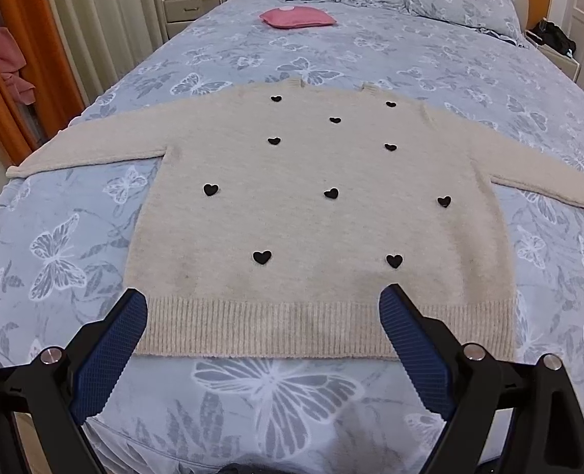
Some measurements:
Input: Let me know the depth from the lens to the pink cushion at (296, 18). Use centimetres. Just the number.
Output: 83.2
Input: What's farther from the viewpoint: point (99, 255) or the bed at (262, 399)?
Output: point (99, 255)
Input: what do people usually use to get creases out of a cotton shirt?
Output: an iron
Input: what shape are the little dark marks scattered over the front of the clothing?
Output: they're shaped like little hearts.
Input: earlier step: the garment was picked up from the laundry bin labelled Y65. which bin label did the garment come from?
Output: bin Y65
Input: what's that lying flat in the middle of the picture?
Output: it's a cream long-sleeved top with its sleeves spread out.
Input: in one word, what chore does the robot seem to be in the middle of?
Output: folding
